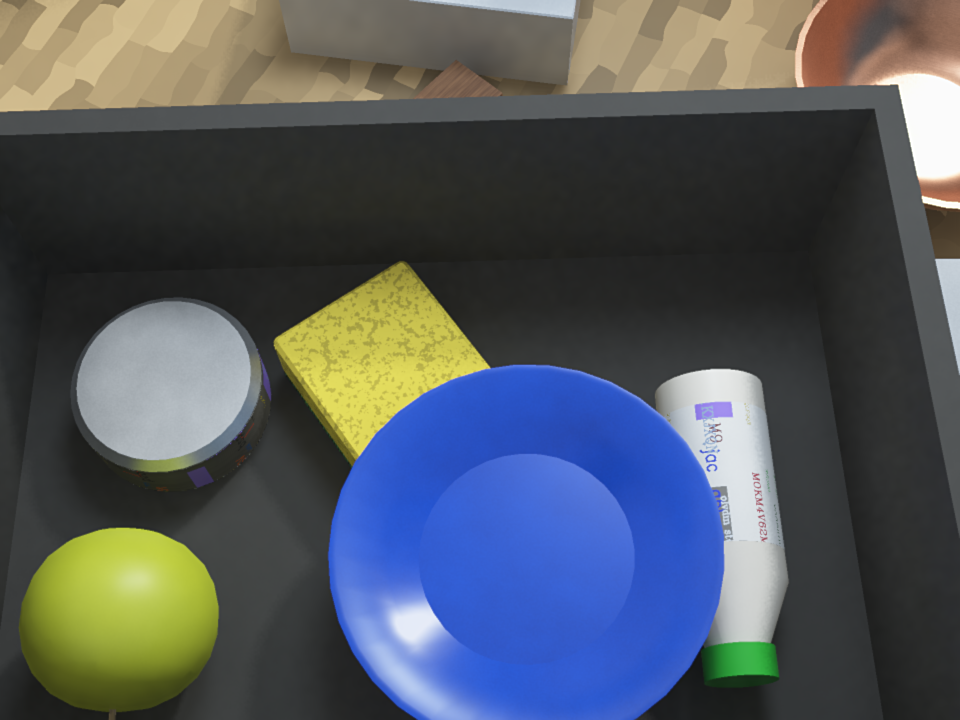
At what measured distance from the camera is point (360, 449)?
0.53m

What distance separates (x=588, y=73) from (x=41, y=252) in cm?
29.5

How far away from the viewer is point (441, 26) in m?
0.62

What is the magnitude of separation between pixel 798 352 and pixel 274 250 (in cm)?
25.6

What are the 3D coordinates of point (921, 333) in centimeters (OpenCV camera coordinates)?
(16.5, -1.0, 45.7)

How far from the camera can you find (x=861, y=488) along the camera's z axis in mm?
532

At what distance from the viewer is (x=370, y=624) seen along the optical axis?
0.48 metres

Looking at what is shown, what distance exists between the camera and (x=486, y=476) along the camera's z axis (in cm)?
51.5

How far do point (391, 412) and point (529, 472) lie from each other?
0.221 feet

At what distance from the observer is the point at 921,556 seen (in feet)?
1.51

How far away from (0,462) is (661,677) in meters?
0.30

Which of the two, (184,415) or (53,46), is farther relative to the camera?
(53,46)

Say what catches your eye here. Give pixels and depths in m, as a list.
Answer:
- plate (526, 551): 0.501 m

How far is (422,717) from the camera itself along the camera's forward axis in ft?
1.51

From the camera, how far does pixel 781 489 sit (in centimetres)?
55.5

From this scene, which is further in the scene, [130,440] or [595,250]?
[595,250]

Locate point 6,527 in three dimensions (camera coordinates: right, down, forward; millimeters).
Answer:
(-210, 74, 543)
